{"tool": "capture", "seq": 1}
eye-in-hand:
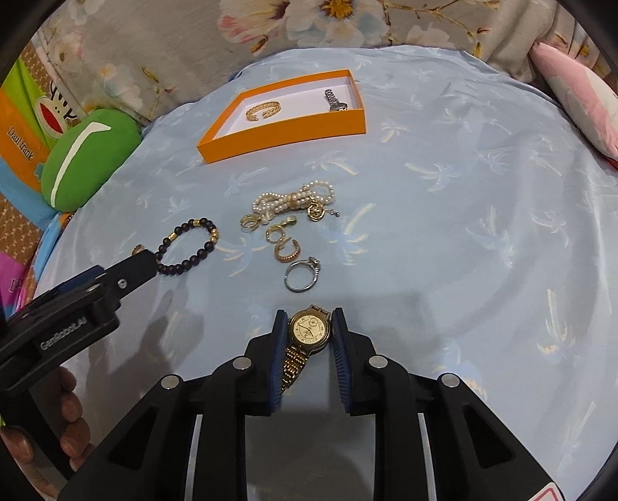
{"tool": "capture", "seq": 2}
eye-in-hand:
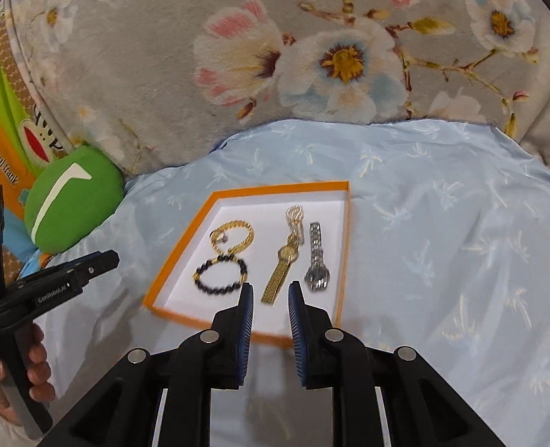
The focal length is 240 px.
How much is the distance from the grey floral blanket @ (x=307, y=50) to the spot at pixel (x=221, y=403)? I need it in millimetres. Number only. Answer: 456
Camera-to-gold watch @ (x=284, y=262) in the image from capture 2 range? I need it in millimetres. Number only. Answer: 261
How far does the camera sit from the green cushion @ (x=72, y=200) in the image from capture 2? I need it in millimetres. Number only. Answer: 459
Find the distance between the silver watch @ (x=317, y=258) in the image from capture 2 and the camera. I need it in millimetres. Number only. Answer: 249
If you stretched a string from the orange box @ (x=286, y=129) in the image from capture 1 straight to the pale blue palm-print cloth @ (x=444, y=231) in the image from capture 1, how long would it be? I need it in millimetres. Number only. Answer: 196
